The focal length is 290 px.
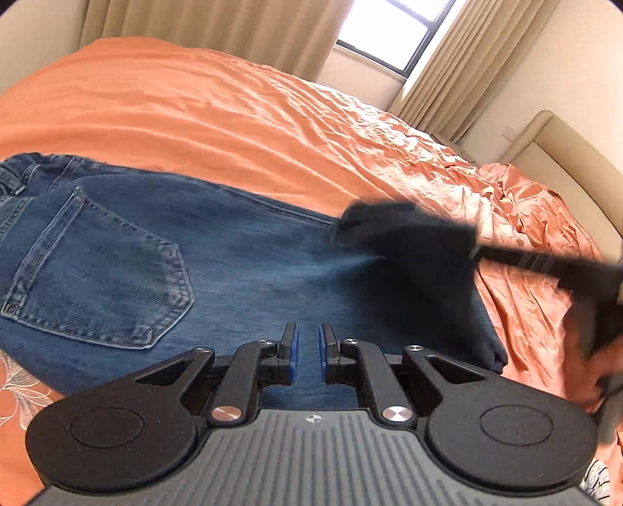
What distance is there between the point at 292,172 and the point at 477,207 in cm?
62.6

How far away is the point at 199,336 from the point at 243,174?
246 millimetres

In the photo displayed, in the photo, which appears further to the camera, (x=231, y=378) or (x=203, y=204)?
(x=203, y=204)

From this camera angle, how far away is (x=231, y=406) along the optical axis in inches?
2.43

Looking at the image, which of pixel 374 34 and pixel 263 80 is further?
pixel 374 34

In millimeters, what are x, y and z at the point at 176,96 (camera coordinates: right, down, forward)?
(-248, -304, 436)

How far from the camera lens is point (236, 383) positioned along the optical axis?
7.3 centimetres

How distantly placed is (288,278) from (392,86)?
1.796 metres

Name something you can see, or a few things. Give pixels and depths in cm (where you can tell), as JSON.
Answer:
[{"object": "beige headboard", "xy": [564, 155]}, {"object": "orange bedspread", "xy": [233, 116], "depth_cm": 46.0}]

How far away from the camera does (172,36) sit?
1.008 m

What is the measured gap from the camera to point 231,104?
0.502m

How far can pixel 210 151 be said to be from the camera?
36.4cm

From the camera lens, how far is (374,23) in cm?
128.5

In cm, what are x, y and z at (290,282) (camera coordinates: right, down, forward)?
(-1.8, 2.3, 27.7)

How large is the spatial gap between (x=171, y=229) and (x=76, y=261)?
0.097 metres

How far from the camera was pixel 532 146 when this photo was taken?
1.227m

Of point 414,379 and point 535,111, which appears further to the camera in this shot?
point 535,111

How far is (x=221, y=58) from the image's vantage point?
71.5 centimetres
